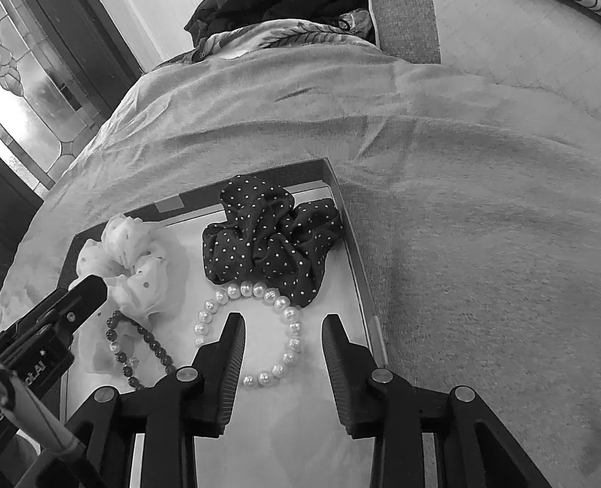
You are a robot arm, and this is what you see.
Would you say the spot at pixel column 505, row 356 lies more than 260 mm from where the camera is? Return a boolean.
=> false
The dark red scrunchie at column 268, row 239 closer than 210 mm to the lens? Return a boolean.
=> true
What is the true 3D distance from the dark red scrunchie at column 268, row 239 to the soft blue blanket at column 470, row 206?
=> 149 mm
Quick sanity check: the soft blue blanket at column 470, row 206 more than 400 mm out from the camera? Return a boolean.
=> false
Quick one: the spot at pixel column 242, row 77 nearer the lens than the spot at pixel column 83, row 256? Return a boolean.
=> false
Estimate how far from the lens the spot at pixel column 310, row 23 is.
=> 370 mm
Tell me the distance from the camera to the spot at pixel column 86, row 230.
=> 224 mm
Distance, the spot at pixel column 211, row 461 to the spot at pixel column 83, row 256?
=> 195 mm
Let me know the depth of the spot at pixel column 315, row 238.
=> 168 mm
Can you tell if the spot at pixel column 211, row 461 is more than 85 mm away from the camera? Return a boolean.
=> true
